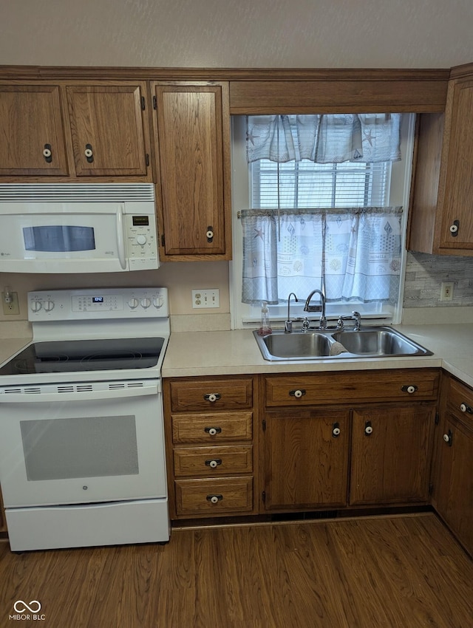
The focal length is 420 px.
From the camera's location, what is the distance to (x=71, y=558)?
196 cm

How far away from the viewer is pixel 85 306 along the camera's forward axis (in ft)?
7.53

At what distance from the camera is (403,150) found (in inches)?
90.5

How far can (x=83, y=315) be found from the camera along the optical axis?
2.30m

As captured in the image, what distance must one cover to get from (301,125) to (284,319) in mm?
1050

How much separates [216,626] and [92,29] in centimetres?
272

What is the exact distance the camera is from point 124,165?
1.94m

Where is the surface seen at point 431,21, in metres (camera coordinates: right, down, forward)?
(1.02, -1.52, 2.20)

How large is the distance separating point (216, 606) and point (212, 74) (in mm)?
2254

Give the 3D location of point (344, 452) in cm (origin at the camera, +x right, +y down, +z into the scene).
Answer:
(52, 67, 205)

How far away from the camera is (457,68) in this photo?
1.94 metres

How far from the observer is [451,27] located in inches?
87.3

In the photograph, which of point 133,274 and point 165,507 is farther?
point 133,274

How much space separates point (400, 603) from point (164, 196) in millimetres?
2010

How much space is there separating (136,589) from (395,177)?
2380mm

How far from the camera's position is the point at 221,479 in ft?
6.73

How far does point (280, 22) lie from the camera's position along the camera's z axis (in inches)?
85.2

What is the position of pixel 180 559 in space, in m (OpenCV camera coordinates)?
(-0.26, 1.12, 1.94)

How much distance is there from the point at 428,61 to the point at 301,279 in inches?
51.9

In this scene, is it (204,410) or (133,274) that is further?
(133,274)
